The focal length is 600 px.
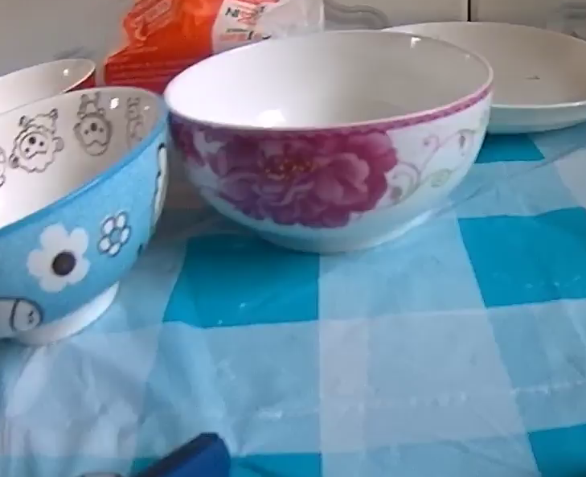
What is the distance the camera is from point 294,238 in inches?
8.59

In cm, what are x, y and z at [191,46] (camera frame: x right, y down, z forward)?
(-6.3, -11.3, 34.1)

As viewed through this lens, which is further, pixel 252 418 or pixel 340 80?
pixel 340 80

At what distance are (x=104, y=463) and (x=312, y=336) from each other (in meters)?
0.077

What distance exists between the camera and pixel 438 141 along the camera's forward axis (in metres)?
0.188

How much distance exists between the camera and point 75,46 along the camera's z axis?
0.461 m

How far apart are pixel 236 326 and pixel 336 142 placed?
0.070m

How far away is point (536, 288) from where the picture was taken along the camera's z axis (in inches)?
7.78

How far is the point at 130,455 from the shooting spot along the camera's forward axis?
0.524ft

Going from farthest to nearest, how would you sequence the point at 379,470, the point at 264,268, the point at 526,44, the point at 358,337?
the point at 526,44, the point at 264,268, the point at 358,337, the point at 379,470

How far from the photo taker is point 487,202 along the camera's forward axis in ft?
0.810

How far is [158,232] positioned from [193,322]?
6.5 centimetres

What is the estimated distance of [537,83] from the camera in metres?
0.366

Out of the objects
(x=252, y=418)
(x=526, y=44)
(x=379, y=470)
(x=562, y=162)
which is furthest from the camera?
(x=526, y=44)

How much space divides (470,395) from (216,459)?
76 mm

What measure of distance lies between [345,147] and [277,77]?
0.113m

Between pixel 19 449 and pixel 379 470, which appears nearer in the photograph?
pixel 379 470

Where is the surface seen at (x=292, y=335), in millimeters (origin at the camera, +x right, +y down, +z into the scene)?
(-1, 31, 194)

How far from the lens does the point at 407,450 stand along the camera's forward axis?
15.0 cm

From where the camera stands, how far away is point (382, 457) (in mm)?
149

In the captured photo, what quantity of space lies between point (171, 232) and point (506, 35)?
0.960ft

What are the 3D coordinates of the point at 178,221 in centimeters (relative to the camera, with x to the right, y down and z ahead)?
(-5.1, -0.8, 26.4)

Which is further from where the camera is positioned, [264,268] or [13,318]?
[264,268]
